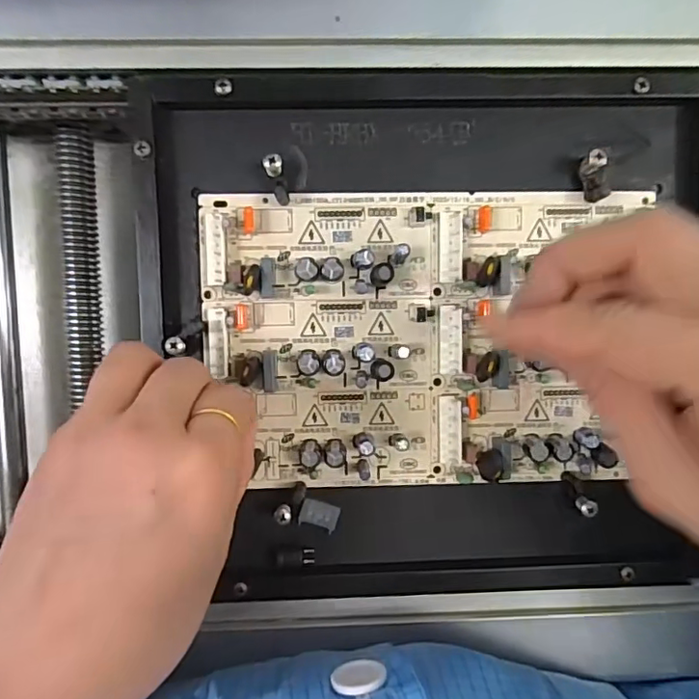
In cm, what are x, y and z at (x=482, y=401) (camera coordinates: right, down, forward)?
(6.3, 2.5, 26.1)

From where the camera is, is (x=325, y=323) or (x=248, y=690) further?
(x=325, y=323)

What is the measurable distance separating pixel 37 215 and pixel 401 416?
26.4 cm

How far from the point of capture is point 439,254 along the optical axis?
25.3 cm

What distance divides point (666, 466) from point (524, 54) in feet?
0.617

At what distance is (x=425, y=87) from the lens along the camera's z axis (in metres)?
0.244

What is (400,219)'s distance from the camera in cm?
25.1

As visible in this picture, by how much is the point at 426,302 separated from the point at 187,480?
14.0 centimetres

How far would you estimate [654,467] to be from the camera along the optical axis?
16.0cm

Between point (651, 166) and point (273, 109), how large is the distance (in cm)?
17.5

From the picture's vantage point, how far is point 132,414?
17.1cm

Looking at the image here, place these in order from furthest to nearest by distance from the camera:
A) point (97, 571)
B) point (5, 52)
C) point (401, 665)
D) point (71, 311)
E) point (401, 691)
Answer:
point (71, 311)
point (5, 52)
point (401, 665)
point (401, 691)
point (97, 571)

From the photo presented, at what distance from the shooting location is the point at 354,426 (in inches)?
10.21

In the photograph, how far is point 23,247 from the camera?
0.337 meters

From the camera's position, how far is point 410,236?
252 millimetres

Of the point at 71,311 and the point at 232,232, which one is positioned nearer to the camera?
the point at 232,232

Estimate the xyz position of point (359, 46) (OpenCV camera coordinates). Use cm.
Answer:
(0.4, -13.1, 23.7)

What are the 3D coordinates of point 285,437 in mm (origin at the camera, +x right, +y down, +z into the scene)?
(-30, 41, 258)

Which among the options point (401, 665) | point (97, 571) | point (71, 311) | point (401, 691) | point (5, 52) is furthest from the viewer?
point (71, 311)

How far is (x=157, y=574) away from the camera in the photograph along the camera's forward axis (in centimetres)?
15.6

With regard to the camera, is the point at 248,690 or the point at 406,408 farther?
the point at 406,408

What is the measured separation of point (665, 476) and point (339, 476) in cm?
14.1

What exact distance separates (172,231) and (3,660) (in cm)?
17.0
